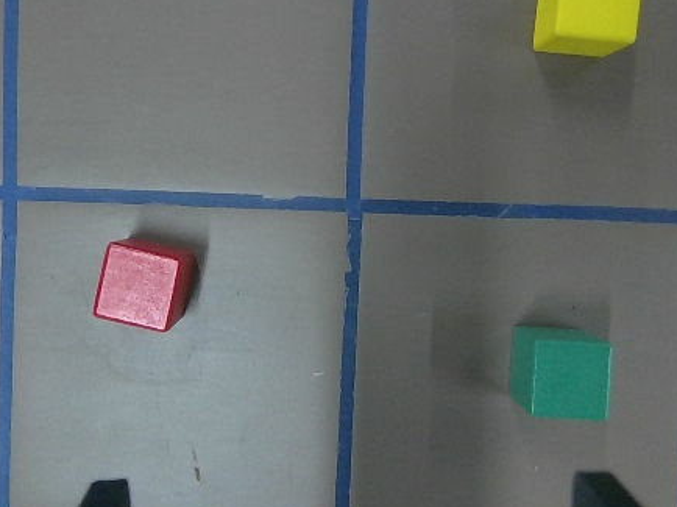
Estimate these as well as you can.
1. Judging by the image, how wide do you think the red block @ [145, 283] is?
5.9 centimetres
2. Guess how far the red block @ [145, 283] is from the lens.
44.9 centimetres
